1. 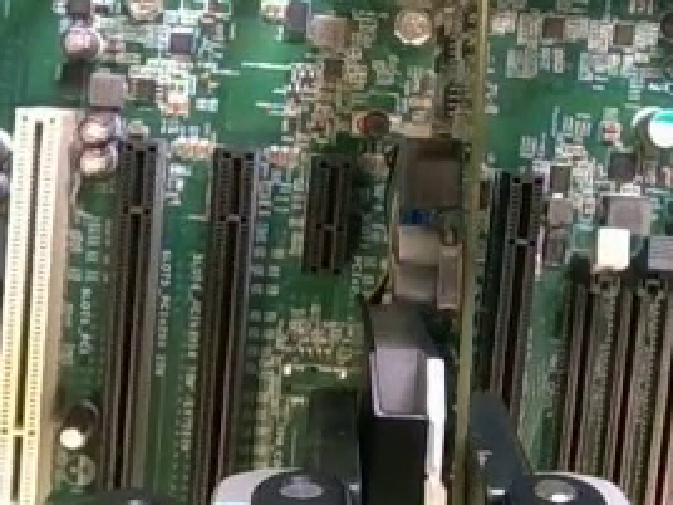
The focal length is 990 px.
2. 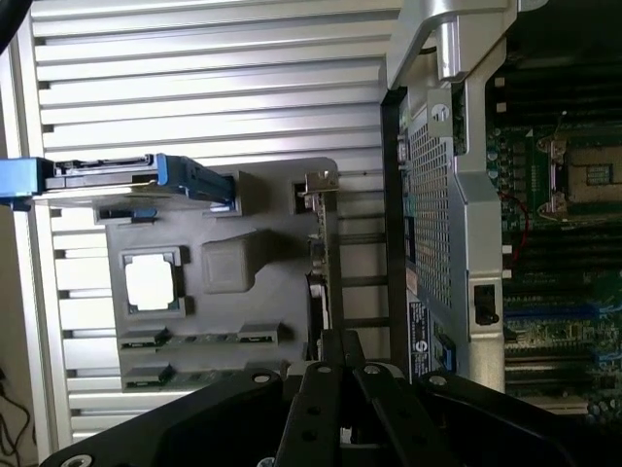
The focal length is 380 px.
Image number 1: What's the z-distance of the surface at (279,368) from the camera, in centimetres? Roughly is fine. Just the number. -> 22
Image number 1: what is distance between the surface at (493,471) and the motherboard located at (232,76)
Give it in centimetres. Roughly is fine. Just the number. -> 12
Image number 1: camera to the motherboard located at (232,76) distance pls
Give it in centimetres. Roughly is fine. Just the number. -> 21
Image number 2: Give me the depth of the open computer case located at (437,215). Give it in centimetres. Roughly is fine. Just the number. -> 23
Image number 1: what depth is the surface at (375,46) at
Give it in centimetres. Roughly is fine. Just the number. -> 21
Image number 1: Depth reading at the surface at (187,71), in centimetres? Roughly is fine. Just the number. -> 21
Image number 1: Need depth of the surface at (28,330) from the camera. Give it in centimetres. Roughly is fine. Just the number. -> 21
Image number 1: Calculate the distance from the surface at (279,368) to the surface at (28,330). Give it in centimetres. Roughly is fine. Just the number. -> 5
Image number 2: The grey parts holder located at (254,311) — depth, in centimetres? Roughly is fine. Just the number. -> 36
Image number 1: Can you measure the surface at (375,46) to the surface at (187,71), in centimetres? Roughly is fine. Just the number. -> 4
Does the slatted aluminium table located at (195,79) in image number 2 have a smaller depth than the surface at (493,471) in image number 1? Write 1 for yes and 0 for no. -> 0
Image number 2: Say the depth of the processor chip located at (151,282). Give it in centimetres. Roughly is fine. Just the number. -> 35
